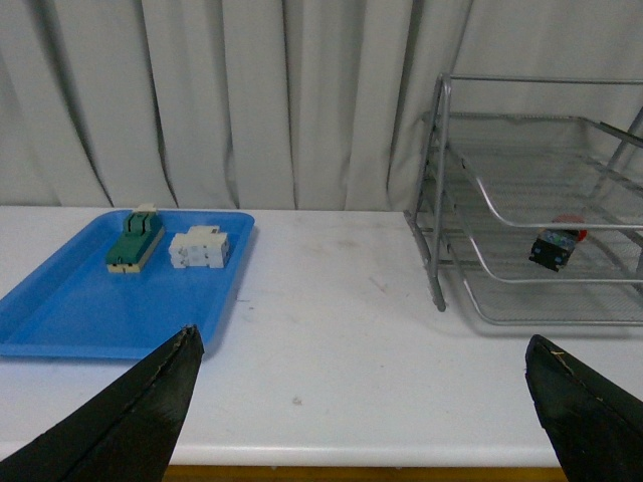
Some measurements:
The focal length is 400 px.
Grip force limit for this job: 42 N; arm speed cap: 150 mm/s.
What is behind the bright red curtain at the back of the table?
The curtain at the back is white or light grey, not red, and nothing behind it can be seen.
Find the distance between the spot at pixel (386, 278) and the camera. Report lengths in inches. Roughly is fine. Just the number.
23
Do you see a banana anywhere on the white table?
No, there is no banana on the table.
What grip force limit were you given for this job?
42 N
Camera distance of the green-topped switch block near (136, 240) (inches)? Roughly is fine. Just the number.
24
How far from the camera would you say the spot at pixel (27, 186) is (inches)? Roughly is fine. Just the number.
29
Which is at a greater distance from the camera, the spot at pixel (120, 424) or the spot at pixel (257, 240)?
spot at pixel (257, 240)
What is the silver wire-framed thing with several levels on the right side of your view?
It is a metal rack with shelves.
